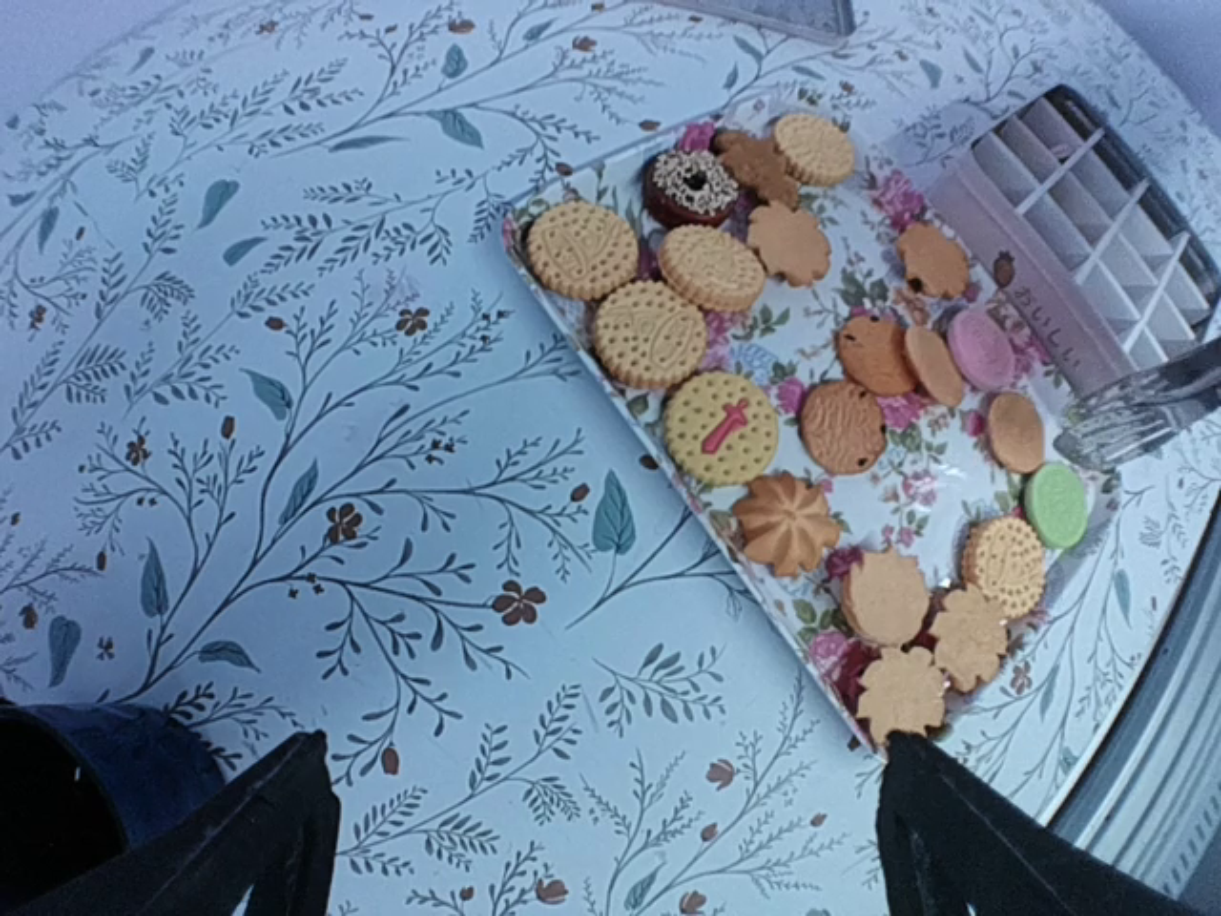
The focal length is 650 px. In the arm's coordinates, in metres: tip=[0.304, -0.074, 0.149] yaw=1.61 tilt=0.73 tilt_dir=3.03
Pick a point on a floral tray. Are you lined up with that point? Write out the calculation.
Floral tray: at (939, 481)
Going straight down, the gripper lands at: (558, 693)
Gap right in the image ≈ 0.173 m
Gap up in the image ≈ 0.083 m
Image right, in the arm's axes = (cos(yaw), sin(yaw)) = (cos(1.61), sin(1.61)) = (-0.039, 0.999)
Image up, in the arm's axes = (-sin(yaw), cos(yaw)) = (-0.999, -0.039)
Move = gap right * image right + gap up * image up = 0.173 * (-0.039, 0.999) + 0.083 * (-0.999, -0.039) = (-0.090, 0.170) m
New position = tip + move = (0.304, -0.074) + (-0.090, 0.170) = (0.214, 0.096) m
Length of the move = sqrt((-0.090)^2 + 0.170^2) = 0.192 m
Lined up (within 0.02 m)? 0.192 >= 0.02, so no
